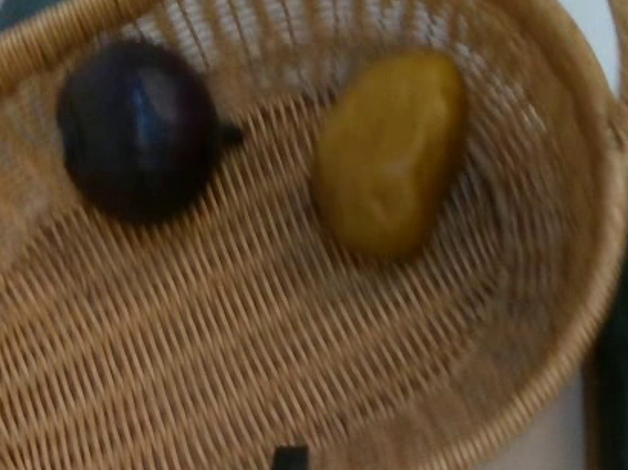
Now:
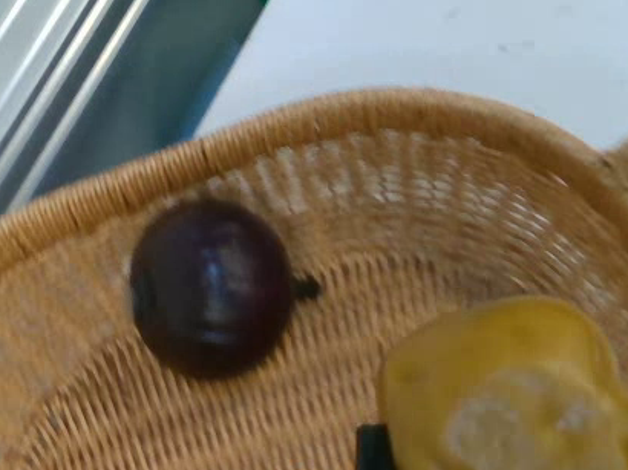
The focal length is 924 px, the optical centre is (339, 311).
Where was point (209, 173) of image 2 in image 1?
[121, 21]
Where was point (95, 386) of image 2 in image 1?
[37, 258]
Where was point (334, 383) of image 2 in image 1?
[269, 219]
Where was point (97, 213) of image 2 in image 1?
[16, 70]
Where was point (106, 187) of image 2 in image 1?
[23, 40]
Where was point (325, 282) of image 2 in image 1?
[248, 128]
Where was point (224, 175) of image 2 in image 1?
[136, 22]
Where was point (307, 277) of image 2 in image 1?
[230, 124]
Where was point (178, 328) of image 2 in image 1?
[110, 165]
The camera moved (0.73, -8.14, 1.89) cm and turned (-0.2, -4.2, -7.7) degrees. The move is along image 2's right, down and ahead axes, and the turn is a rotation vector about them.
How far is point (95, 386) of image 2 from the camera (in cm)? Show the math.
Same point in image 1: (37, 258)
Lens distortion: small
With the camera's turn undone = (37, 258) rotated by (0.2, 4.2, 7.7) degrees = (120, 221)
Parallax in y = 221 - 386 = -165 px
Pixels from centre = 221 - 311 = -90 px
Depth = (focal length * move down - pixels from centre * move ahead) / parallax = (924 * (-8.14) - (-90) * 1.89) / (-165) = (-7521.36 - (-170.1)) / (-165) = -7351.26 / (-165) = 44.6 cm
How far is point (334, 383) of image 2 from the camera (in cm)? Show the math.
Same point in image 1: (269, 219)
Lens distortion: small
With the camera's turn undone = (269, 219) rotated by (0.2, 4.2, 7.7) degrees = (350, 212)
Parallax in y = 212 - 383 = -171 px
Pixels from centre = 212 - 311 = -99 px
Depth = (focal length * move down - pixels from centre * move ahead) / parallax = (924 * (-8.14) - (-99) * 1.89) / (-171) = (-7521.36 - (-187.11)) / (-171) = -7334.25 / (-171) = 42.9 cm
